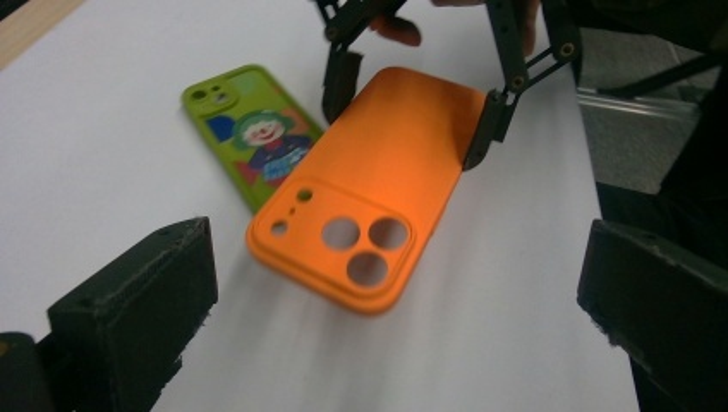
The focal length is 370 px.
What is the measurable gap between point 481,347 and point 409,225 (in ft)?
0.299

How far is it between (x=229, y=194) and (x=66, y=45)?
252 mm

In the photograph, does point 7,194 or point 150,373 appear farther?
point 7,194

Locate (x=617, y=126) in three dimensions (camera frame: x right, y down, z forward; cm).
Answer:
(89.5, -28.4, 130.9)

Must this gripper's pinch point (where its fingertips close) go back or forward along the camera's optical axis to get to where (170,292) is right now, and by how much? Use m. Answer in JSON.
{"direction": "back", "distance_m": 0.045}

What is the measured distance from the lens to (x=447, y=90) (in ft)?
0.734

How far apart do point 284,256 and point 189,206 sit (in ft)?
0.424

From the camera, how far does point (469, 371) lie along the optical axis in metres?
0.198

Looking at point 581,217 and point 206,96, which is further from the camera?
point 206,96

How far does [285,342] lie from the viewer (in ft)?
0.666

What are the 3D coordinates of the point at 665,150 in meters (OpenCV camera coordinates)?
(1.024, -0.191, 1.256)

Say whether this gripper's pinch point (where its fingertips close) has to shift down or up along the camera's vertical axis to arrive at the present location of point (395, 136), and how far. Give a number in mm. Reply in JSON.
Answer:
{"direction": "up", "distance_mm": 45}

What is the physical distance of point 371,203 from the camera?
0.564ft

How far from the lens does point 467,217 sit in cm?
25.3

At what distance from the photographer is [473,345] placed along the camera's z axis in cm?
20.5

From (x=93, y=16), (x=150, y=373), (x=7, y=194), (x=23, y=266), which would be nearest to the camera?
(x=150, y=373)

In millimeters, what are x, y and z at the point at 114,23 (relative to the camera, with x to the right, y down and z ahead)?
(-249, -183, 369)

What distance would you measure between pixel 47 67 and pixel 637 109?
65.80 inches

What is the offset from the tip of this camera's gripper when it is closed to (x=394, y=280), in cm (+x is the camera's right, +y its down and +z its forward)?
(0.2, 2.2, 3.7)

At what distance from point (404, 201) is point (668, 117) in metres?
1.629

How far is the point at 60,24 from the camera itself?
0.363 metres

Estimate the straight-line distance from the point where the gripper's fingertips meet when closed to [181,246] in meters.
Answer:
0.061

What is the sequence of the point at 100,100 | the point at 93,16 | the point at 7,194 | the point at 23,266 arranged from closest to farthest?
the point at 23,266, the point at 7,194, the point at 100,100, the point at 93,16

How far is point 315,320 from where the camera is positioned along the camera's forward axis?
210mm

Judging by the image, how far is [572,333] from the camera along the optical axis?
21.1cm

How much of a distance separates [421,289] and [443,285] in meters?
0.014

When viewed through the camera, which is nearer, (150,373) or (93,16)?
(150,373)
